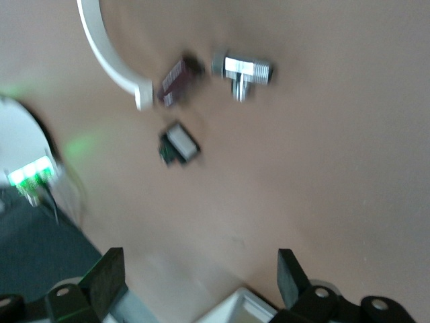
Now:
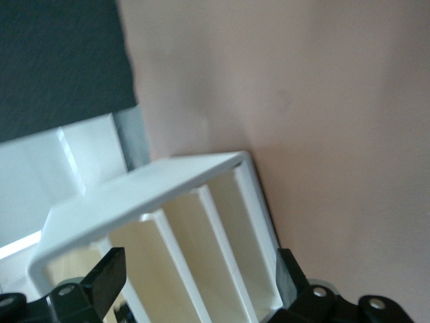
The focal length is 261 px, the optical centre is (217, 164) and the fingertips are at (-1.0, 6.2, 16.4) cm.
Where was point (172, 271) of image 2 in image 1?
out of view
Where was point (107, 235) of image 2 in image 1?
out of view
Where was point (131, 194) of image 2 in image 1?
out of view
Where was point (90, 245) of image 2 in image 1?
out of view
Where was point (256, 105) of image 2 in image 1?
[225, 253]
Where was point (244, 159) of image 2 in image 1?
[244, 293]
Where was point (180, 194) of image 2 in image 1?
out of view
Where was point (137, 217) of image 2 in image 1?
out of view
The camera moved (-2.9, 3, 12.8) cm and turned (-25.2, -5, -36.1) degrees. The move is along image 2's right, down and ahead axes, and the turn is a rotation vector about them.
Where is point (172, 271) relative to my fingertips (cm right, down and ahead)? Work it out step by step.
In image 1: out of view, so can't triangulate
Depth ≈ 37.3 cm
Right of the camera = (x - centre x) · depth / focal length = (172 - 217) · 37.3 / 261 = -6.4 cm
Down from the camera = (y - centre y) · depth / focal length = (271 - 164) · 37.3 / 261 = 15.3 cm
From the fingertips = (right, down, depth) - fingertips = (-6.4, 15.3, 37.3) - (-1.0, 6.2, 16.4) = (-5.4, 9.1, 20.9) cm
Between the fingers? no
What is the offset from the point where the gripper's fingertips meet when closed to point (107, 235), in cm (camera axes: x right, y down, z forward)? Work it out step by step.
In image 1: out of view, so can't triangulate
Depth ≈ 29.0 cm
Right of the camera = (x - centre x) · depth / focal length = (107 - 217) · 29.0 / 261 = -12.2 cm
Down from the camera = (y - centre y) · depth / focal length = (235 - 164) · 29.0 / 261 = 7.9 cm
From the fingertips = (right, down, depth) - fingertips = (-12.2, 7.9, 29.0) - (-1.0, 6.2, 16.4) = (-11.2, 1.7, 12.6) cm
Between the fingers? no
